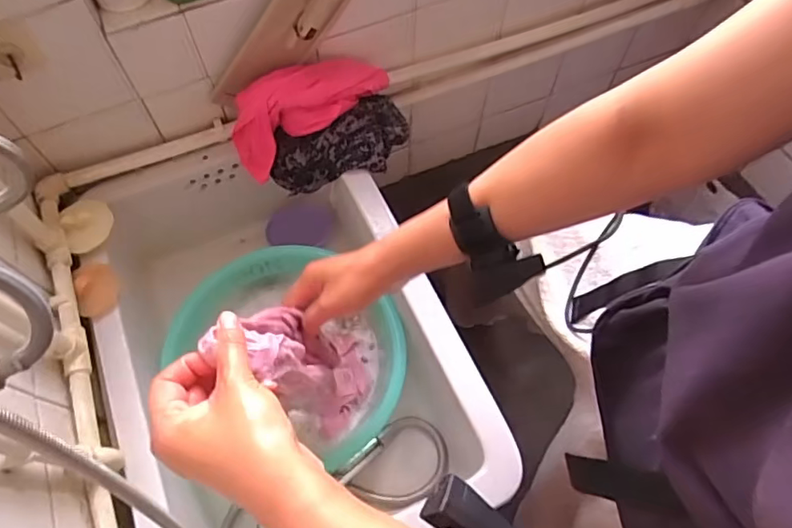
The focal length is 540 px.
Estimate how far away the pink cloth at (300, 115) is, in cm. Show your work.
Edges: (247, 171), (381, 68)
Actual size: about 23.9 cm
Apparent size = sqrt((381 - 247)^2 + (171 - 68)^2) = 169 px
Depth = focal length * actual size / apparent size = 540 * 23.9 / 169 = 76.4 cm
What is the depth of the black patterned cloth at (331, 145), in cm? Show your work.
Edges: (270, 176), (409, 123)
Actual size: about 21.5 cm
Apparent size = sqrt((409 - 270)^2 + (176 - 123)^2) = 149 px
Depth = focal length * actual size / apparent size = 540 * 21.5 / 149 = 77.9 cm
